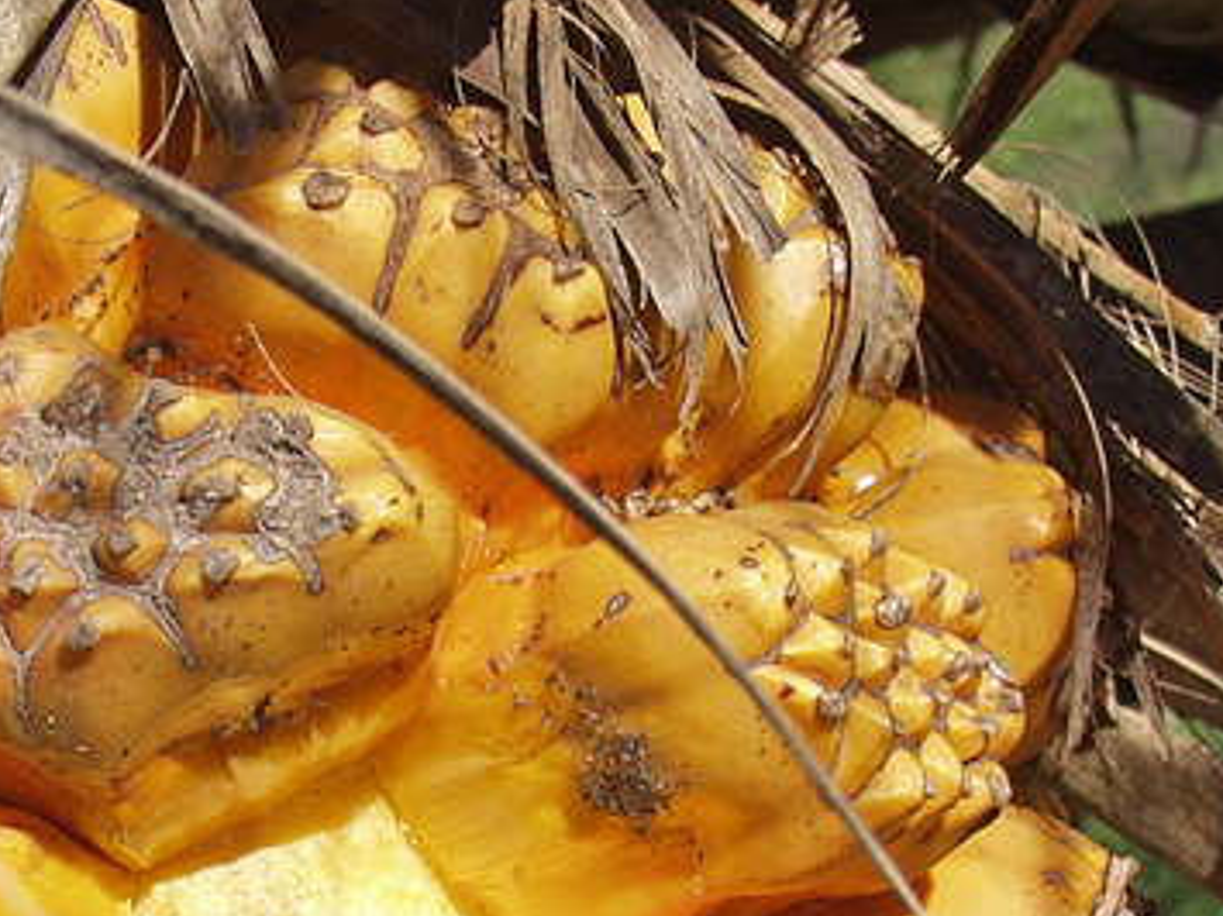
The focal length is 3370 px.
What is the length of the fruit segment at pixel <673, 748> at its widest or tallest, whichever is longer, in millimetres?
78 mm
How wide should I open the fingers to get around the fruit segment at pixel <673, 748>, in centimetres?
5.0 cm
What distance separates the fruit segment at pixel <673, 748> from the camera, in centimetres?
40.9 cm
